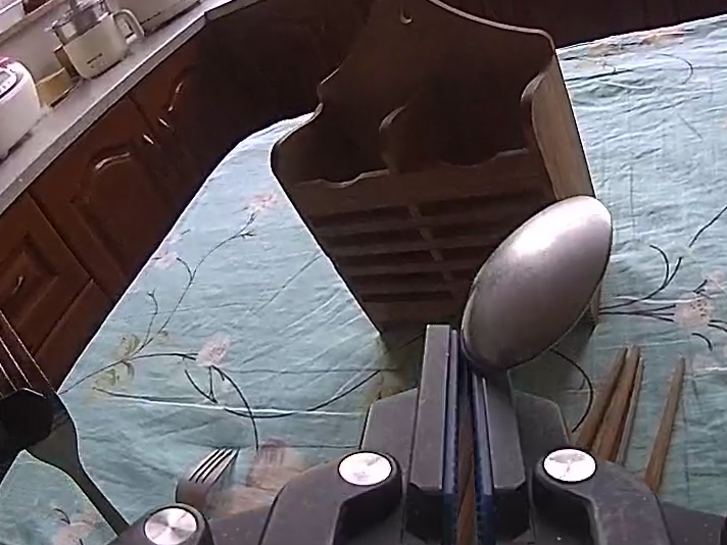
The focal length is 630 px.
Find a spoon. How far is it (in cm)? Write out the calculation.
Position in the image: (534, 284)
Endpoints: (466, 355), (608, 213)
Apparent span = √((608 − 466)² + (355 − 213)²) = 201 px
Actual span ≈ 3.6 cm
Depth = focal length × actual span ÷ apparent span = 630 × 3.6 ÷ 201 = 11.3 cm
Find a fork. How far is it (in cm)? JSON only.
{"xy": [194, 487], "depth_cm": 31.1}
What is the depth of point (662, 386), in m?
0.283
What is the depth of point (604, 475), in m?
0.077
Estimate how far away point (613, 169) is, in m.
0.436
